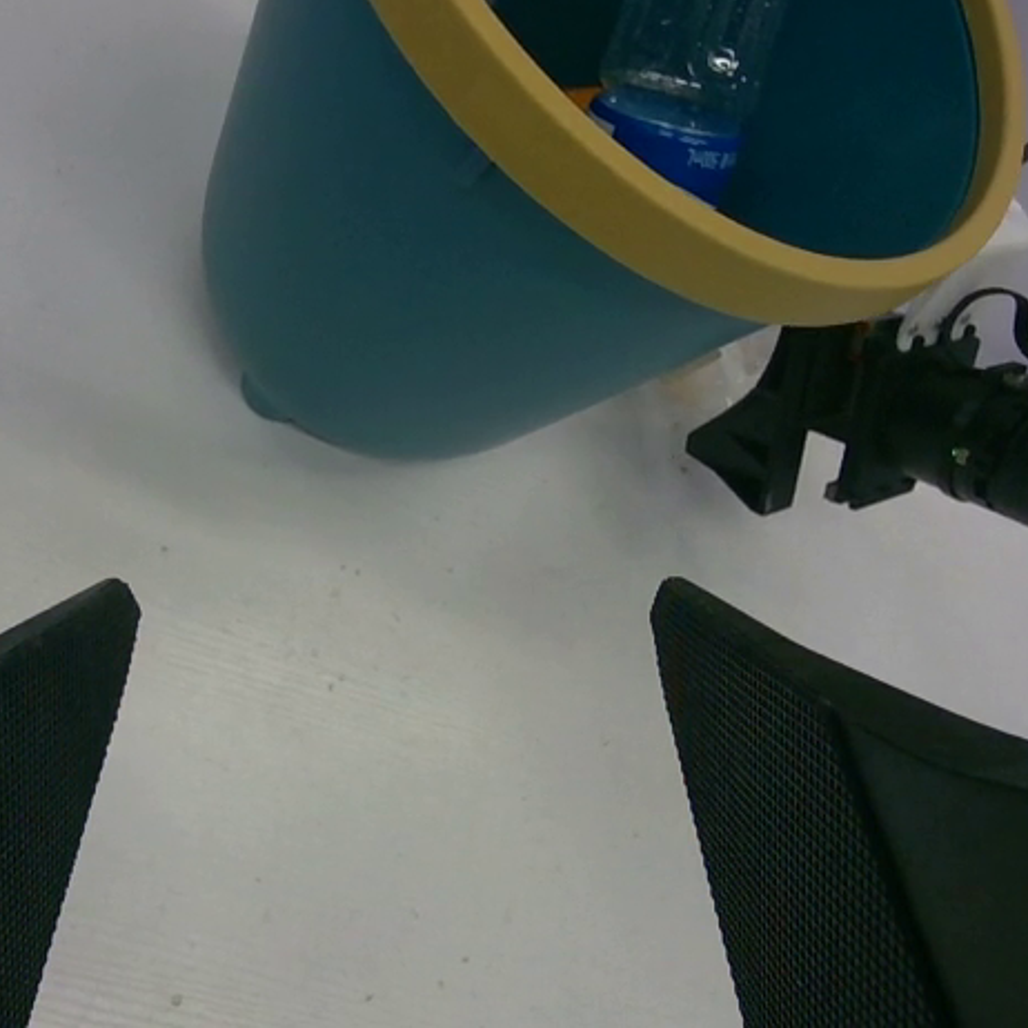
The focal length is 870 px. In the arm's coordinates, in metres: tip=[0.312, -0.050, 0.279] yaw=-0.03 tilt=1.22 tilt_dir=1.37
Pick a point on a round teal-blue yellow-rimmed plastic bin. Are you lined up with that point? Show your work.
Round teal-blue yellow-rimmed plastic bin: at (428, 299)
Going straight down, the gripper lands at: (141, 745)
Offset right in the picture ≈ 0.043 m
Offset up in the picture ≈ 0.123 m
Picture right, in the arm's axes = (cos(yaw), sin(yaw)) = (cos(-0.03), sin(-0.03)) = (1.000, -0.030)
Picture up, in the arm's axes = (-sin(yaw), cos(yaw)) = (0.030, 1.000)
Move = offset right × picture right + offset up × picture up = 0.043 × (1.000, -0.030) + 0.123 × (0.030, 1.000) = (0.047, 0.122) m
Target = tip + move = (0.312, -0.050) + (0.047, 0.122) = (0.359, 0.072) m
Length of the move = √(0.047² + 0.122²) = 0.131 m
Lined up (within 0.02 m)? 0.131 ≥ 0.02, so no
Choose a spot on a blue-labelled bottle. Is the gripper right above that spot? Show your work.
Blue-labelled bottle: at (690, 47)
Going straight down, the gripper lands at: (141, 745)
Offset right in the picture ≈ 0.141 m
Offset up in the picture ≈ 0.247 m
Picture right, in the arm's axes = (cos(yaw), sin(yaw)) = (cos(-0.03), sin(-0.03)) = (1.000, -0.030)
Picture up, in the arm's axes = (-sin(yaw), cos(yaw)) = (0.030, 1.000)
Move = offset right × picture right + offset up × picture up = 0.141 × (1.000, -0.030) + 0.247 × (0.030, 1.000) = (0.148, 0.243) m
Target = tip + move = (0.312, -0.050) + (0.148, 0.243) = (0.460, 0.193) m
Length of the move = √(0.148² + 0.243²) = 0.285 m
Lined up (within 0.02 m)? 0.285 ≥ 0.02, so no
